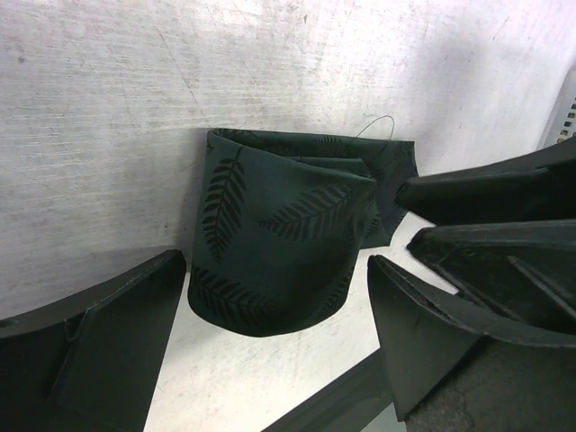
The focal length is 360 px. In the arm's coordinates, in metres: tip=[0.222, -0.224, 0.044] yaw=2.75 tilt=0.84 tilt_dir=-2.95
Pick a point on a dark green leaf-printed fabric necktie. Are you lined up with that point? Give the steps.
Dark green leaf-printed fabric necktie: at (292, 202)
Going straight down, the gripper lands at: (274, 260)
Error right in the picture ≈ -0.006 m, ignoring height (the point only appears right of the landing spot because of the viewpoint)
Error up in the picture ≈ 0.034 m
Picture right, in the arm's axes = (cos(yaw), sin(yaw)) = (cos(2.75), sin(2.75)) = (-0.924, 0.382)
Picture up, in the arm's axes = (-sin(yaw), cos(yaw)) = (-0.382, -0.924)
Move = error right × picture right + error up × picture up = -0.006 × (-0.924, 0.382) + 0.034 × (-0.382, -0.924) = (-0.007, -0.034) m
Goal = tip + move = (0.222, -0.224) + (-0.007, -0.034) = (0.215, -0.258) m
Distance to move = √((-0.007)² + (-0.034)²) = 0.035 m
Lined up (within 0.02 m)? 0.035 ≥ 0.02, so no
